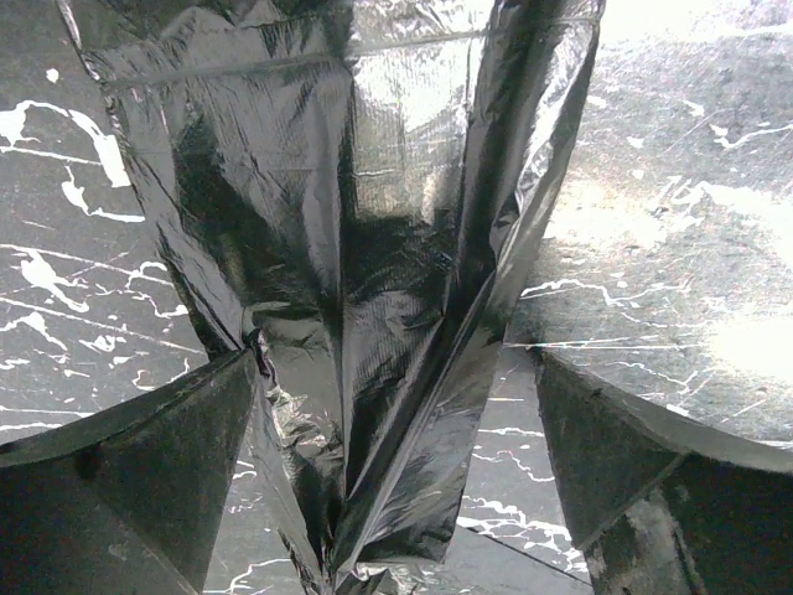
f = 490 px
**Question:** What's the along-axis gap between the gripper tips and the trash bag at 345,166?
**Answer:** 0.8 in.

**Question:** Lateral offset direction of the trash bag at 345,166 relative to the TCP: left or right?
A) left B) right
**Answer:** A

